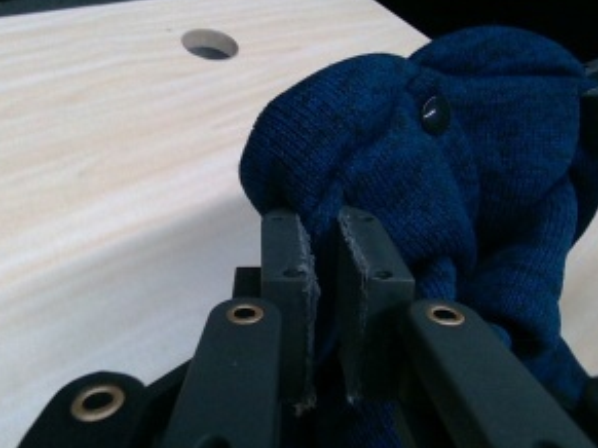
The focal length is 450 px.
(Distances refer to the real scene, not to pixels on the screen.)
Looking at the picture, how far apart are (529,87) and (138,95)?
0.856 feet

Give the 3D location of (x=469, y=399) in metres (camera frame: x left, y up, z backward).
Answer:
(-0.020, -0.020, -0.053)

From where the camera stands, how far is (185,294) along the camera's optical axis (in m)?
0.234

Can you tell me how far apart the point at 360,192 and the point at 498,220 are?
76mm

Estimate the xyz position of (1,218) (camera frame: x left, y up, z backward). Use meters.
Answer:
(0.161, 0.003, -0.232)

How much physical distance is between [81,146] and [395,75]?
22.8 centimetres

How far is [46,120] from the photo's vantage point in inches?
11.14

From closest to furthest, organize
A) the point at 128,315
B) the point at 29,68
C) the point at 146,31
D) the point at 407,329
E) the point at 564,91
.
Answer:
the point at 407,329 → the point at 564,91 → the point at 128,315 → the point at 29,68 → the point at 146,31

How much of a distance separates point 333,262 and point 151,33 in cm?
35.0

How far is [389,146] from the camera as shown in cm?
11.1

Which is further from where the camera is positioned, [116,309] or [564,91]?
[116,309]

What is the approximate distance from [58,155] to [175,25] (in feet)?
0.612

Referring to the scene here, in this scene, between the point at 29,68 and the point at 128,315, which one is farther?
the point at 29,68

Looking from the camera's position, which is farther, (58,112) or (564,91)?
(58,112)

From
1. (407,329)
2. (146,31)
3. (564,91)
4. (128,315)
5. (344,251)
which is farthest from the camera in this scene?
(146,31)

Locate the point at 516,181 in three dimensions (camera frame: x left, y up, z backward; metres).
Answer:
(-0.074, 0.014, -0.154)

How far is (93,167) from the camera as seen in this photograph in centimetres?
26.9

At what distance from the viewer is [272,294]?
0.078 m

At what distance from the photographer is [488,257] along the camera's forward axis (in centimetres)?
16.2

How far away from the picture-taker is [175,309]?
228 mm

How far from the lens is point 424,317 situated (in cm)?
7.0

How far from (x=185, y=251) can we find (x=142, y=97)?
0.139m

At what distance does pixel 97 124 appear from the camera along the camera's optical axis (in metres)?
0.292
